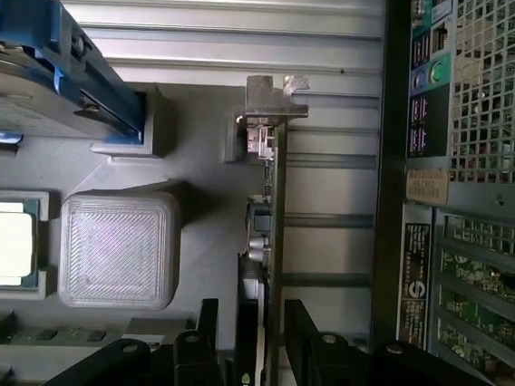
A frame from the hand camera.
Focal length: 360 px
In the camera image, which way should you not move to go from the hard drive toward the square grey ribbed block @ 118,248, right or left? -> Left
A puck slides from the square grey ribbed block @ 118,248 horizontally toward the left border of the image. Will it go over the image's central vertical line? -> No
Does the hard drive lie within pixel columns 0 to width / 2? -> Yes
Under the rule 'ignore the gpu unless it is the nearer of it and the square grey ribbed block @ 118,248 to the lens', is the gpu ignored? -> Yes
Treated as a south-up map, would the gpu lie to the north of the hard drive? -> Yes
